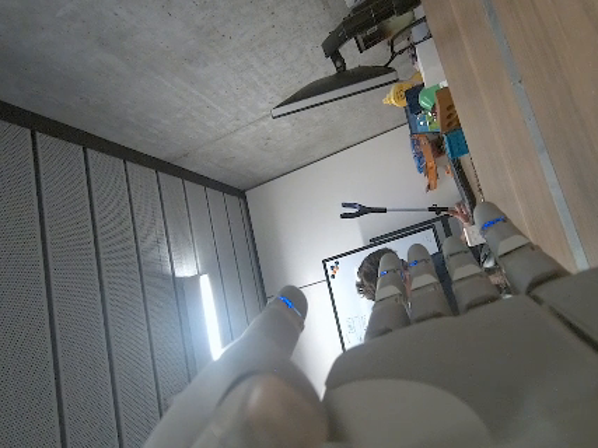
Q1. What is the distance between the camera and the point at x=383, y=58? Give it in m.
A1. about 1.64 meters

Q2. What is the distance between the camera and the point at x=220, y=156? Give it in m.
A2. about 2.22 meters

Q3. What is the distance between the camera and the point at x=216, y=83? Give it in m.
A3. about 1.58 meters

